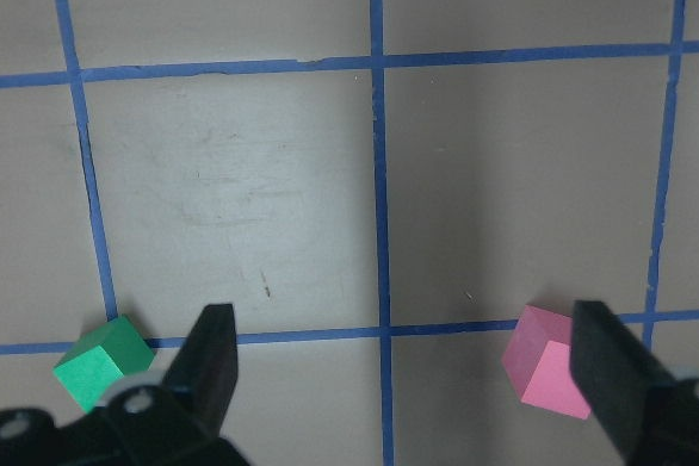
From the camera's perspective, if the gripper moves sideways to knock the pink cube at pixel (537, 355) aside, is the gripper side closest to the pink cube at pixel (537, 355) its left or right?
right
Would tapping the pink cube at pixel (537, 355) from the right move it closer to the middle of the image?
yes
